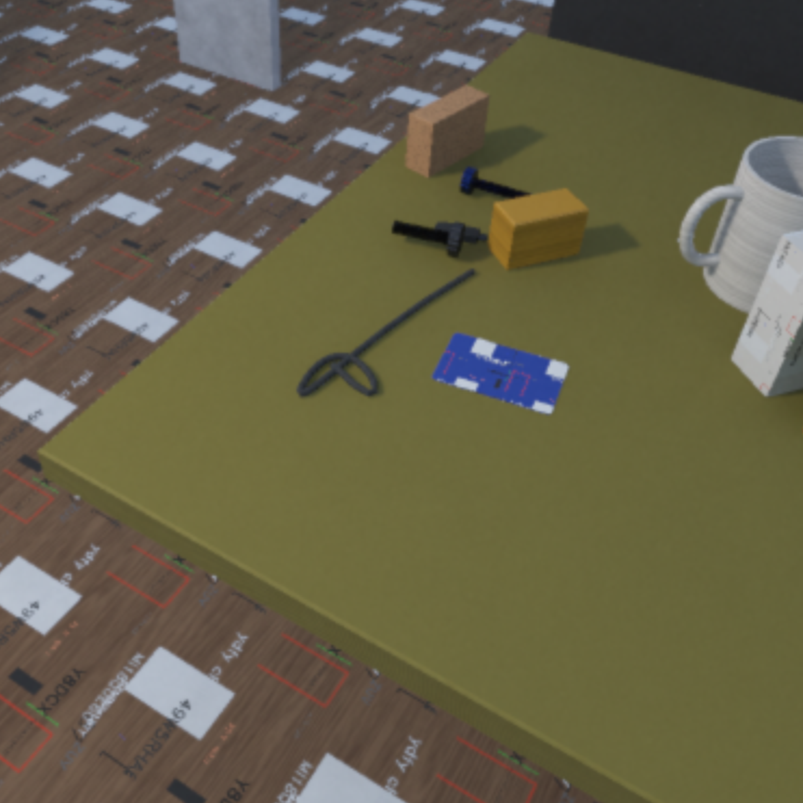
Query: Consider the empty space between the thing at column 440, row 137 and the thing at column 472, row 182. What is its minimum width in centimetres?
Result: 3.3
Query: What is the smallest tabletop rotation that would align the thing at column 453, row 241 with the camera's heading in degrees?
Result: 77
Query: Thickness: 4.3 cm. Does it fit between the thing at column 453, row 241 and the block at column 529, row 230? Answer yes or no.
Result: No.
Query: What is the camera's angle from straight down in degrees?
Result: 45
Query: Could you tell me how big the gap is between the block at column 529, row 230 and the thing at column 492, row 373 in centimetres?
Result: 8.8
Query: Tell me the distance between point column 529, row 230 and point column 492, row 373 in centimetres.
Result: 13.5
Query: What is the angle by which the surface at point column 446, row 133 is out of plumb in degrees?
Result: 1
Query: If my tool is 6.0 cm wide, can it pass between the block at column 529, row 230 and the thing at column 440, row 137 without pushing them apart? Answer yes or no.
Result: Yes.
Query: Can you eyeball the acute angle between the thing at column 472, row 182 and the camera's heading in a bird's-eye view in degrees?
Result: 68
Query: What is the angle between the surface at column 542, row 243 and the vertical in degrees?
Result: 0
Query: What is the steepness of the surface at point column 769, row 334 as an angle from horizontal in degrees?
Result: 90
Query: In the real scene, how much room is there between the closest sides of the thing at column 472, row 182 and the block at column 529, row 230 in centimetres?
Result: 3.5
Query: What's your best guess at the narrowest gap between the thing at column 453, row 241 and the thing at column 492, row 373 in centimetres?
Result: 8.5
